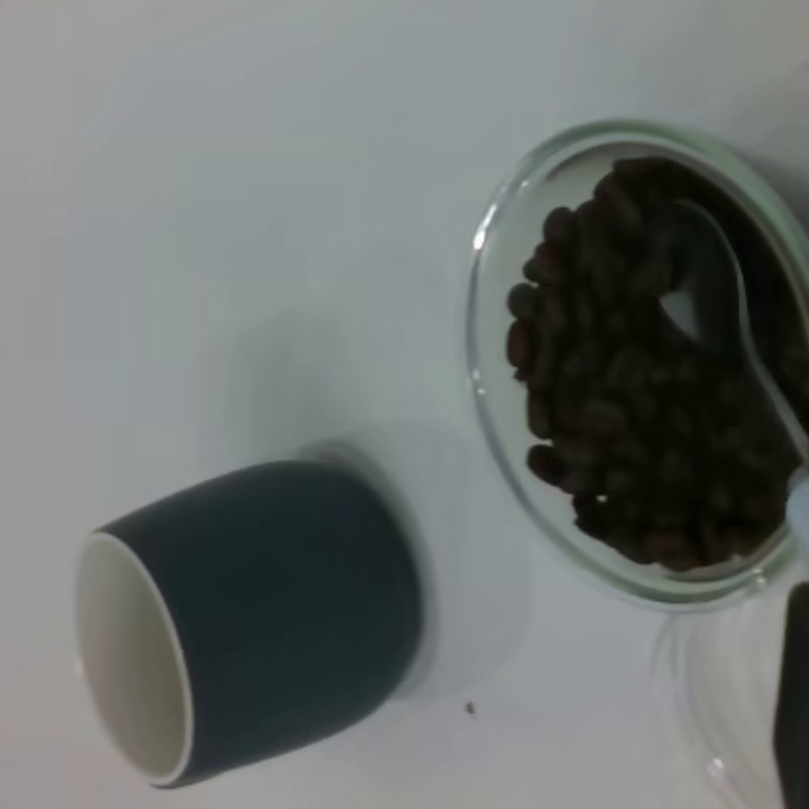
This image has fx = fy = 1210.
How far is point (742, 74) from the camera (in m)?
0.27
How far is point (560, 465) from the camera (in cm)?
23.8
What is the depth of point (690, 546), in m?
0.21
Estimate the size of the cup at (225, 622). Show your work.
Actual size ≈ 11.1 cm
Edges: (84, 670), (413, 560)
Size in pixels = √((413 - 84)² + (670 - 560)²) = 347 px
